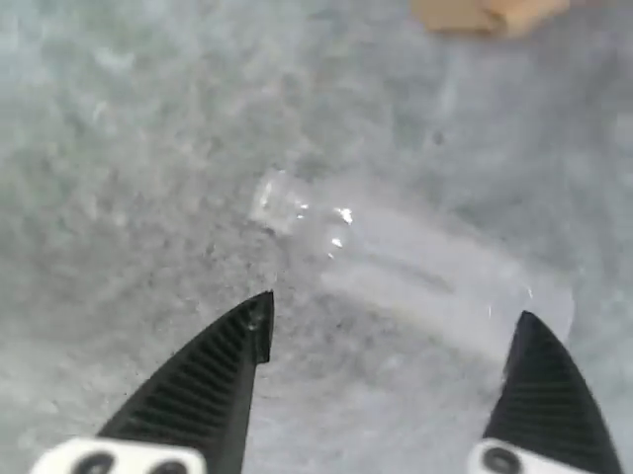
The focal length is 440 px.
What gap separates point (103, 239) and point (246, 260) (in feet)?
0.168

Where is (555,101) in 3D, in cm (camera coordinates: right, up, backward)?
(7.9, 4.7, -15.3)

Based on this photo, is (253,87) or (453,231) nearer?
(253,87)

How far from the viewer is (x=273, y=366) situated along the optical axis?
0.624 ft

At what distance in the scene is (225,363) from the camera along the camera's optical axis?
0.330 feet

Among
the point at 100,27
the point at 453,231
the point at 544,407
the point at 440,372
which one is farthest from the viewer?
the point at 440,372

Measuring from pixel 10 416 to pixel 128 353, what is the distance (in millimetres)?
63

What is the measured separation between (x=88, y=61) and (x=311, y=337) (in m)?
0.126

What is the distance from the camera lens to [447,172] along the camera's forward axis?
160 millimetres

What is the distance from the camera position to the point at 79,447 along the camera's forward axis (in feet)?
0.233

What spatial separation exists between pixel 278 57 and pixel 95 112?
61mm

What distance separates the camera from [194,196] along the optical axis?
0.516 feet

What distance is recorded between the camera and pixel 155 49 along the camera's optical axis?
0.454ft

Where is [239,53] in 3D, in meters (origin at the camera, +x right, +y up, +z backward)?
(-0.027, 0.058, -0.141)

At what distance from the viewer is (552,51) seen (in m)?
0.146

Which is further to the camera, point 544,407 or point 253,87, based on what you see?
point 253,87

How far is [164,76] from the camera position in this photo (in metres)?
0.141

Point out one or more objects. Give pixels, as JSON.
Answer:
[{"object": "clear bottle", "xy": [406, 273]}]
